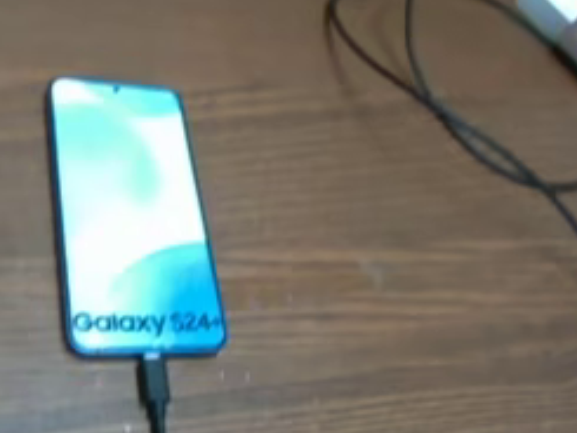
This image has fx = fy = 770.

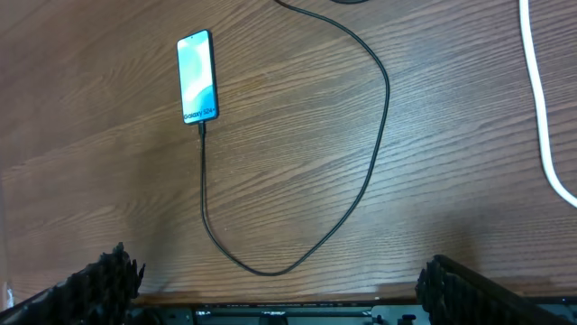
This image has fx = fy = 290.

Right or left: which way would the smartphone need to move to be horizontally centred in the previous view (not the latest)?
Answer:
Right
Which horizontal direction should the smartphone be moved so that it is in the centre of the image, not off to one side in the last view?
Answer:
Right
